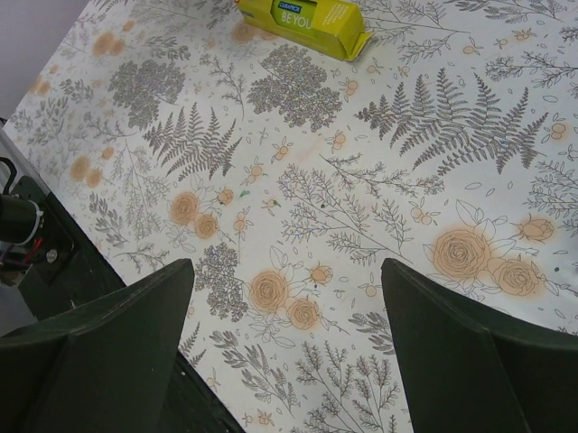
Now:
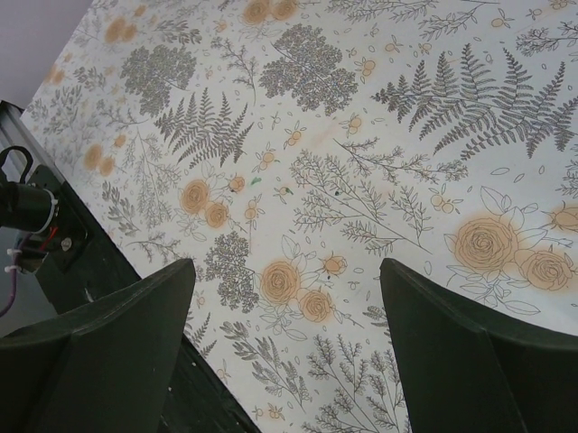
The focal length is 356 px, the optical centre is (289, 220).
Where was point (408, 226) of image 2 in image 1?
[390, 237]
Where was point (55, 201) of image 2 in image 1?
[40, 213]
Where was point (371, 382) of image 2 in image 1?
[357, 386]
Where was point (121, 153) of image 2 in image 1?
[109, 165]
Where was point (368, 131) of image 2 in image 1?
[352, 147]
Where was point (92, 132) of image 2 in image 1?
[79, 143]
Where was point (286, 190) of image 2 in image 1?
[274, 203]
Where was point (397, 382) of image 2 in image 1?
[382, 385]
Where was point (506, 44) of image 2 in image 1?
[476, 70]
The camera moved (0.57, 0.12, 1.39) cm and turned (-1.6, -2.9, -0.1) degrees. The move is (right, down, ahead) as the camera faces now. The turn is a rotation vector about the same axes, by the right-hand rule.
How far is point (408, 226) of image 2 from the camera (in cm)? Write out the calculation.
Match in image 1: (390, 237)
Lens distortion: small
Without the rotation = (390, 237) rotated by (1.6, 2.9, 0.1) degrees = (410, 227)
Shift in x = 410 - 408 = 2 px, too small to triangulate
Depth: about 28.7 cm
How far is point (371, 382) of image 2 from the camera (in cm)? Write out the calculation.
Match in image 1: (357, 386)
Lens distortion: small
Without the rotation = (357, 386) rotated by (1.6, 2.9, 0.1) degrees = (375, 376)
Shift in y = 376 - 382 = -6 px, too small to triangulate
Depth: about 27.2 cm
